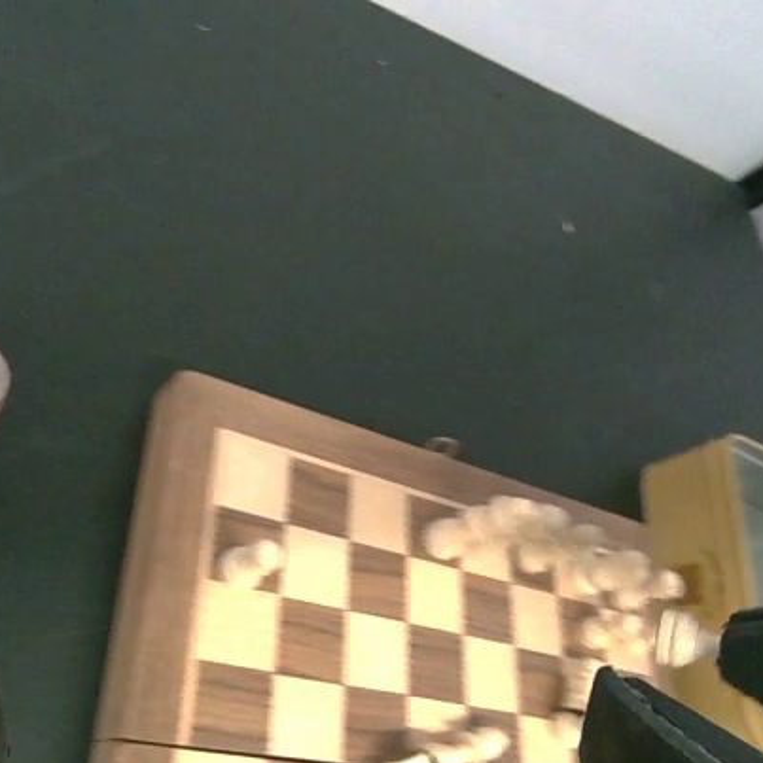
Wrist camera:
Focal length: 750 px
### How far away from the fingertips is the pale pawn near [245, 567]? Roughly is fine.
The pale pawn near [245, 567] is 17 centimetres away.

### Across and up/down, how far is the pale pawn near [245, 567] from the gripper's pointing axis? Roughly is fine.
It's 2 centimetres to the left and 8 centimetres down in the gripper's frame.

